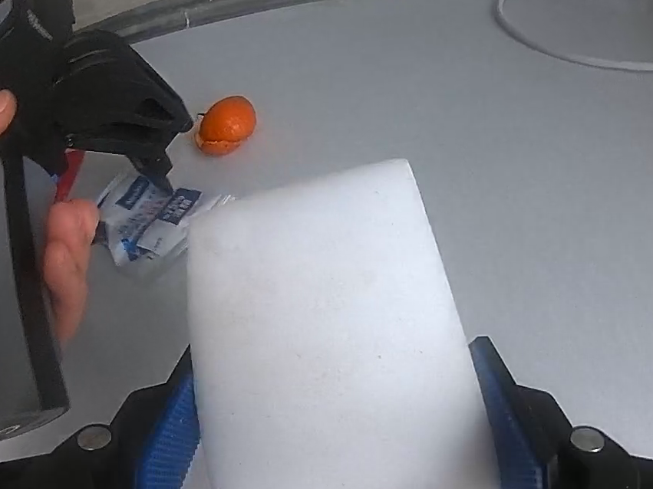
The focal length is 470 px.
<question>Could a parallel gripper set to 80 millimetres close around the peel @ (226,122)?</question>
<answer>Yes</answer>
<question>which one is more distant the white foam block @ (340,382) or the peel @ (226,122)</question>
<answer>peel</answer>
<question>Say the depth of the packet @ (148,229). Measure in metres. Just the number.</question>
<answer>0.255</answer>
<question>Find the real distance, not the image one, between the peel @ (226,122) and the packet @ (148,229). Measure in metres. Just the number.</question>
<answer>0.081</answer>
